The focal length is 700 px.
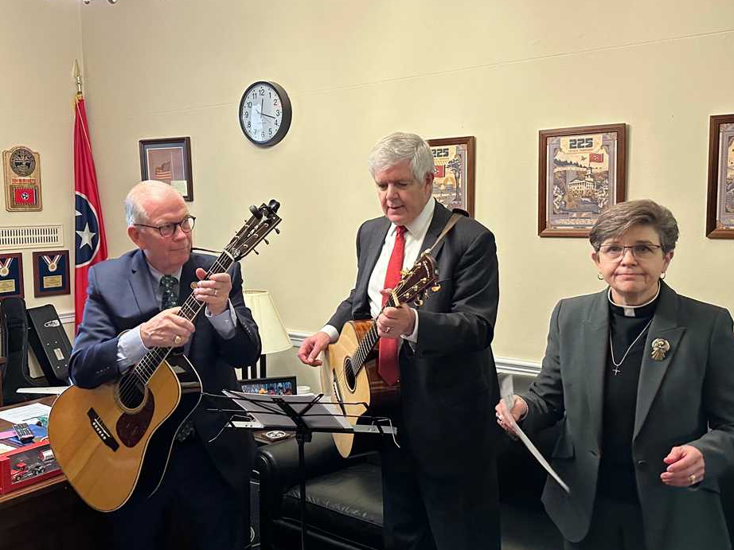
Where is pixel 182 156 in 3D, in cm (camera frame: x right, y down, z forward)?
(-112, -72, 415)

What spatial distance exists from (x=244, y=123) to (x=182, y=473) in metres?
2.32

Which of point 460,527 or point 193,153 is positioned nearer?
point 460,527

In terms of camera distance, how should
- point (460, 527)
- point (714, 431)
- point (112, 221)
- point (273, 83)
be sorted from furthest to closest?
point (112, 221)
point (273, 83)
point (460, 527)
point (714, 431)

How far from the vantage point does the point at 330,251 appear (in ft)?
11.8

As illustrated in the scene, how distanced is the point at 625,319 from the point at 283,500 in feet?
5.27

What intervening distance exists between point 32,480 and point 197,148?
242cm

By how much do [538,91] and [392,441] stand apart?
64.1 inches

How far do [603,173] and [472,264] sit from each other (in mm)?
1080

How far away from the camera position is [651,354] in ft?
5.40

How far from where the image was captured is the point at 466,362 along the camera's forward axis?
1985 mm

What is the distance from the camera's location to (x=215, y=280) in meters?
1.89

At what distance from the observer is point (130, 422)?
2013mm

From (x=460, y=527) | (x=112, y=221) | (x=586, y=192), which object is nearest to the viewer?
(x=460, y=527)

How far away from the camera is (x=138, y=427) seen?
1999 millimetres

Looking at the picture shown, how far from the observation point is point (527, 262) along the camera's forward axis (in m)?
2.99

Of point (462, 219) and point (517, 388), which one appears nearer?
point (462, 219)

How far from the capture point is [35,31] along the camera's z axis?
14.3 feet

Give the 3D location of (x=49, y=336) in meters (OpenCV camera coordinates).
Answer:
(-1.98, 0.38, 4.25)

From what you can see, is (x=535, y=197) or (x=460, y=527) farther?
(x=535, y=197)

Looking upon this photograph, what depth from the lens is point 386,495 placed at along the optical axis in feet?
7.07

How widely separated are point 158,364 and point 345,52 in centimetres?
206

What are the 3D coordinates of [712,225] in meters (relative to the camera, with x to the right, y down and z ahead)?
(1.24, -0.18, 2.57)
